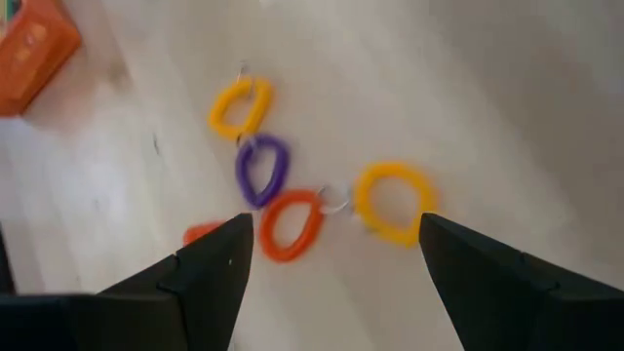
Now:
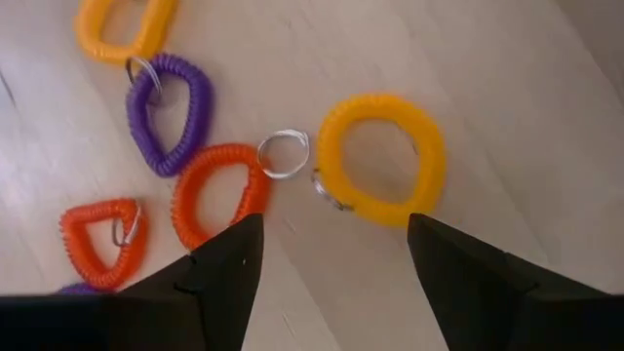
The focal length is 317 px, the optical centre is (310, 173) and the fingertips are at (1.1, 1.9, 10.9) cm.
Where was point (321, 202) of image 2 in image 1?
[356, 230]
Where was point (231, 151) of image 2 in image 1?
[299, 193]
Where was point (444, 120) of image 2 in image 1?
[435, 178]
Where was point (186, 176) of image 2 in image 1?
[269, 208]
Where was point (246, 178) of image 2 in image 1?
[308, 212]
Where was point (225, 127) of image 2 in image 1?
[297, 177]
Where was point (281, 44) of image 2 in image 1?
[335, 127]
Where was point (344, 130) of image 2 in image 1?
[372, 181]
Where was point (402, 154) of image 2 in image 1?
[409, 199]
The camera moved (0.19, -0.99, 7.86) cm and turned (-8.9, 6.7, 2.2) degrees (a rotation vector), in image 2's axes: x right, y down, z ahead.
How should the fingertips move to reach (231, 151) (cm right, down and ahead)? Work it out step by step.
Match in image 1: (299, 193)
Lens distortion: small
With the camera's turn undone = (299, 193) rotated by (8.9, -6.7, -2.2) degrees = (261, 145)
Shift in x = 261 - 231 = 30 px
Pixels from centre = 261 - 310 = -49 px
Depth = (focal length * move right - pixels from centre * move ahead) / shift = (317 * 0.19 - (-49) * 7.86) / 30 = (60.23 - (-385.14)) / 30 = 445.37 / 30 = 14.8 cm
Right of the camera = (x - centre x) * depth / focal length = (231 - 310) * 14.8 / 317 = -3.7 cm
Down from the camera = (y - centre y) * depth / focal length = (151 - 173) * 14.8 / 317 = -1.0 cm
Offset = (right, down, depth) - fingertips = (-3.7, -1.0, 14.8) - (1.1, 1.9, 10.9) = (-4.8, -2.9, 3.9) cm
Between the fingers? no
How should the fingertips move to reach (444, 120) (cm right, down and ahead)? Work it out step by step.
Match in image 1: (435, 178)
Lens distortion: small
With the camera's turn undone = (435, 178) rotated by (8.9, -6.7, -2.2) degrees = (394, 125)
Shift in x = 394 - 444 = -50 px
Pixels from centre = 394 - 310 = 84 px
Depth = (focal length * move right - pixels from centre * move ahead) / shift = (317 * 0.19 - 84 * 7.86) / (-50) = (60.23 - 660.24) / (-50) = -600.01 / (-50) = 12.0 cm
Right of the camera = (x - centre x) * depth / focal length = (444 - 310) * 12.0 / 317 = 5.1 cm
Down from the camera = (y - centre y) * depth / focal length = (120 - 173) * 12.0 / 317 = -2.0 cm
Offset = (right, down, depth) - fingertips = (5.1, -2.0, 12.0) - (1.1, 1.9, 10.9) = (4.0, -3.9, 1.1) cm
Between the fingers? no
